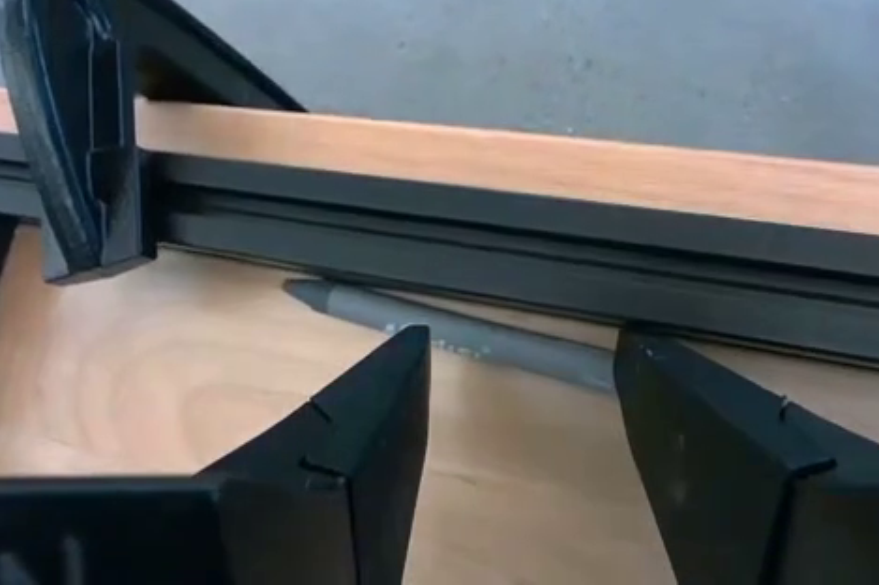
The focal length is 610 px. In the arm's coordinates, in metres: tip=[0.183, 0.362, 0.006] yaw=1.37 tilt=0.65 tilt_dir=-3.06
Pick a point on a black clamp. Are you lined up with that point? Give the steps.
Black clamp: pixel (77, 105)
Where the gripper would land if it went straight down: (530, 365)
Offset right in the picture ~ -0.089 m
Offset up in the picture ~ 0.052 m
Picture right, in the arm's axes = (cos(yaw), sin(yaw)) = (cos(1.37), sin(1.37)) = (0.199, 0.980)
Picture up, in the arm's axes = (-sin(yaw), cos(yaw)) = (-0.980, 0.199)
Move = offset right * picture right + offset up * picture up = -0.089 * (0.199, 0.980) + 0.052 * (-0.980, 0.199) = (-0.069, -0.077) m
New position = tip + move = (0.183, 0.362) + (-0.069, -0.077) = (0.114, 0.285) m
Length of the move = sqrt((-0.069)**2 + (-0.077)**2) = 0.103 m
Lined up (within 0.02 m)? 0.103 >= 0.02, so no
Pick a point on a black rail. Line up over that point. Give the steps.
Black rail: pixel (611, 257)
Where the gripper would land if it went straight down: (530, 365)
Offset right in the picture ~ 0.017 m
Offset up in the picture ~ 0.017 m
Picture right, in the arm's axes = (cos(yaw), sin(yaw)) = (cos(1.37), sin(1.37)) = (0.199, 0.980)
Picture up, in the arm's axes = (-sin(yaw), cos(yaw)) = (-0.980, 0.199)
Move = offset right * picture right + offset up * picture up = 0.017 * (0.199, 0.980) + 0.017 * (-0.980, 0.199) = (-0.013, 0.020) m
New position = tip + move = (0.183, 0.362) + (-0.013, 0.020) = (0.170, 0.382) m
Length of the move = sqrt((-0.013)**2 + 0.020**2) = 0.024 m
Already lined up (within 0.02 m)? 0.024 >= 0.02, so no
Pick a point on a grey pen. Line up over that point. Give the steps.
Grey pen: pixel (480, 342)
Where the gripper would land if it went straight down: (530, 365)
Offset right in the picture ~ -0.010 m
Offset up in the picture ~ 0.004 m
Picture right, in the arm's axes = (cos(yaw), sin(yaw)) = (cos(1.37), sin(1.37)) = (0.199, 0.980)
Picture up, in the arm's axes = (-sin(yaw), cos(yaw)) = (-0.980, 0.199)
Move = offset right * picture right + offset up * picture up = -0.010 * (0.199, 0.980) + 0.004 * (-0.980, 0.199) = (-0.006, -0.009) m
New position = tip + move = (0.183, 0.362) + (-0.006, -0.009) = (0.177, 0.353) m
Length of the move = sqrt((-0.006)**2 + (-0.009)**2) = 0.011 m
Already lined up (within 0.02 m)? 0.011 < 0.02, so yes
